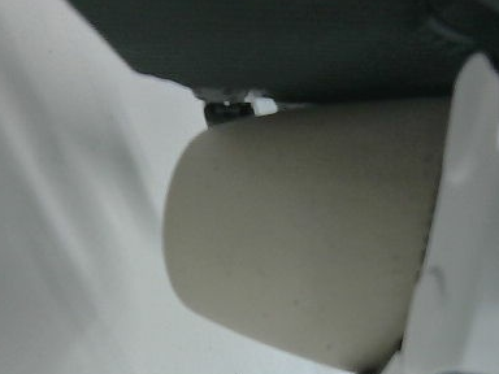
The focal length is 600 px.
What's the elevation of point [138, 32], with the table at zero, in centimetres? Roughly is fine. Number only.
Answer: 10
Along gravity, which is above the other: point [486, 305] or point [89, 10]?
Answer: point [486, 305]
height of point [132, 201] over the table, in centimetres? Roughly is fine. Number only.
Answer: 0
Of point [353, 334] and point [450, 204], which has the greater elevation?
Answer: point [450, 204]
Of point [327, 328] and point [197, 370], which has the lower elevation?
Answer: point [197, 370]
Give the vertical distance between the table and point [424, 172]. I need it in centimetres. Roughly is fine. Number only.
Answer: 14
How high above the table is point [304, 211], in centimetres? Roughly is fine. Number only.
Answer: 12
